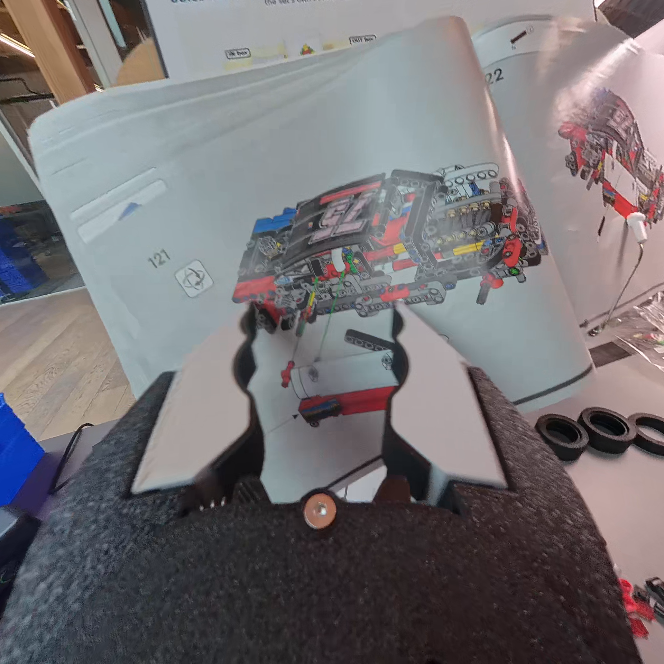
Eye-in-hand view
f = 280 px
Q1. I want the one farther from the camera, the thick instruction booklet seen at (251,162) or pixel (558,258). Answer in JSON.
A1. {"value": "pixel (558,258)"}

Q2. How much distance separates the camera from pixel (47,117) (cm)? Answer in JSON.
A2. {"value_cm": 14.7}

Q3. Estimate the distance between the camera and pixel (164,3). In cm, please. Answer in JSON.
A3. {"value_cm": 14.5}

